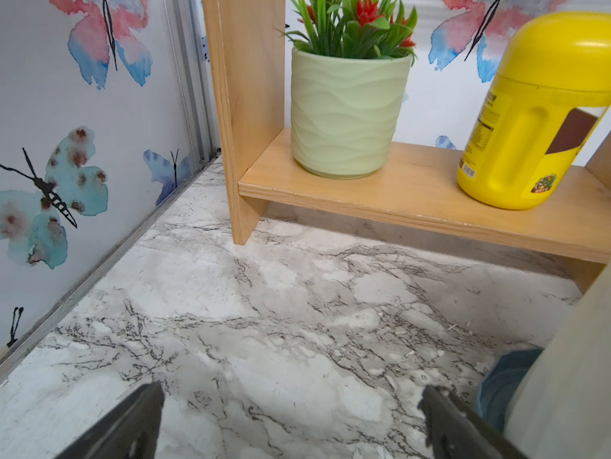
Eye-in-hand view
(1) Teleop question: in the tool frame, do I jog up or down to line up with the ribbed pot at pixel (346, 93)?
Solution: up
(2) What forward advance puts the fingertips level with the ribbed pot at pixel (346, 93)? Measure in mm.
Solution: roughly 174 mm
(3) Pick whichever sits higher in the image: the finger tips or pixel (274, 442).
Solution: the finger tips
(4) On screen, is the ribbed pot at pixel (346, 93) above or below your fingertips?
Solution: above
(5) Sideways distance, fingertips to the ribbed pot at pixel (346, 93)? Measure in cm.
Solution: right: 4.2 cm
